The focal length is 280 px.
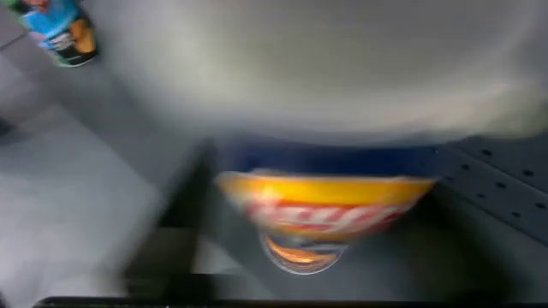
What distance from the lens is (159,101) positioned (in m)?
0.306

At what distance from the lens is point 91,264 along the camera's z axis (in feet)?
0.761

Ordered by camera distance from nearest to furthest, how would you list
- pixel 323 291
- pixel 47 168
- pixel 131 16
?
pixel 323 291 < pixel 47 168 < pixel 131 16

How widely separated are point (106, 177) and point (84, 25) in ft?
0.659

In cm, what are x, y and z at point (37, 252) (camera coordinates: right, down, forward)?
(-20.4, 8.6, 24.1)

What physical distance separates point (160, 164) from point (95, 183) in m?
0.064

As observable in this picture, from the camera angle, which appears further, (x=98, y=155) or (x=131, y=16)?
(x=131, y=16)

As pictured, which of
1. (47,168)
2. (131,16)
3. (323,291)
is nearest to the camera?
(323,291)

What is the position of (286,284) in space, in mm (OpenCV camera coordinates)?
(10, 99, 212)

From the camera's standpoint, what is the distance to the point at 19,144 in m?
0.295

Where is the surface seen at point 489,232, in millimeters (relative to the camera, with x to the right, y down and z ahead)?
(172, 62, 220)

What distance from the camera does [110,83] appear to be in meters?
0.325

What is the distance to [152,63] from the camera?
0.331 m

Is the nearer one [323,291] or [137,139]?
[323,291]

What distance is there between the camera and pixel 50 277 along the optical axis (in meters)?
0.230

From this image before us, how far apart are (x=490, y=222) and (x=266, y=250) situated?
181mm

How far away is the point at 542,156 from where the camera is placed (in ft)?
0.532

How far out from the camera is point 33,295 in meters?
0.226

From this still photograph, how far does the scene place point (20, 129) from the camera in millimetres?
304

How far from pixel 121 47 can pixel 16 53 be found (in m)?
0.146

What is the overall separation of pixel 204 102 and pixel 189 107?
0.054 feet

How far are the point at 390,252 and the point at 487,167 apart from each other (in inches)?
3.62
